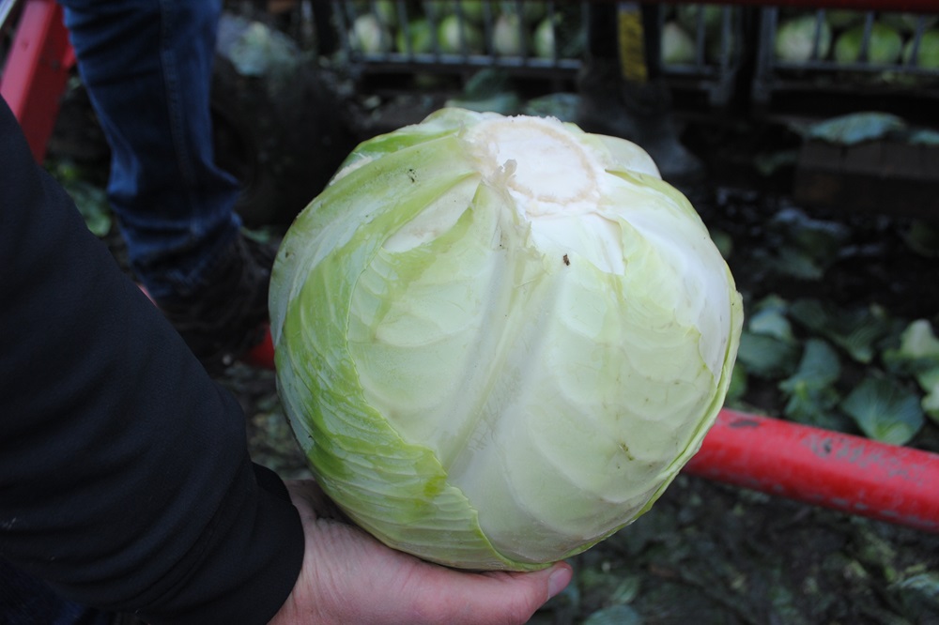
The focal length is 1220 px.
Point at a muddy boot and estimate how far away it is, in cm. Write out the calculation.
Pixel: (636, 118)
Endpoints: (581, 69), (702, 177)
Size in pixels = √((702 − 581)² + (177 − 69)²) = 162 px
Physical size ≈ 24.9 cm
Distance = focal length × physical size ÷ size in pixels = 1220 × 24.9 ÷ 162 = 187.5 cm
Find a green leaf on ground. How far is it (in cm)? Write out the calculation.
Pixel: (885, 410)
Endpoints: (850, 393), (921, 427)
Size in pixels = √((921 − 850)² + (427 − 393)²) = 79 px
Physical size ≈ 10.2 cm
Distance = focal length × physical size ÷ size in pixels = 1220 × 10.2 ÷ 79 = 157.5 cm
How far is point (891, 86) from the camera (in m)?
1.876
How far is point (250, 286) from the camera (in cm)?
149.4
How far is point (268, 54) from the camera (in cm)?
204.9
